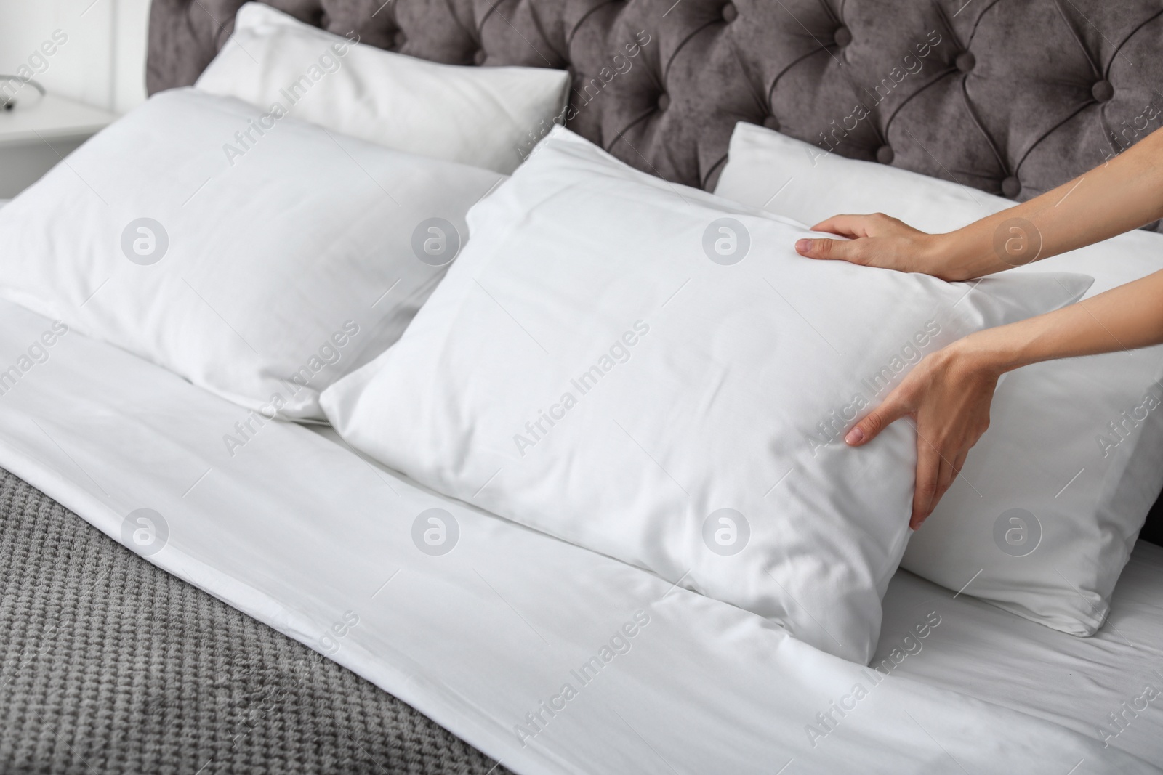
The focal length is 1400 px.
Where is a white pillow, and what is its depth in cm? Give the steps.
Position in the image: (671, 389)
Edge pixels: (416, 319), (910, 453)
Apparent span = sqrt((910 - 416)^2 + (453 - 319)^2) = 512 px
True span ≈ 53.0 cm
Distance from the camera = focal length * true span / apparent span = 1400 * 53.0 / 512 = 144.9 cm
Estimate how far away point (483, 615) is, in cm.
136.0
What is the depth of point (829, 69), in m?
1.85
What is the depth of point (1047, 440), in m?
1.50
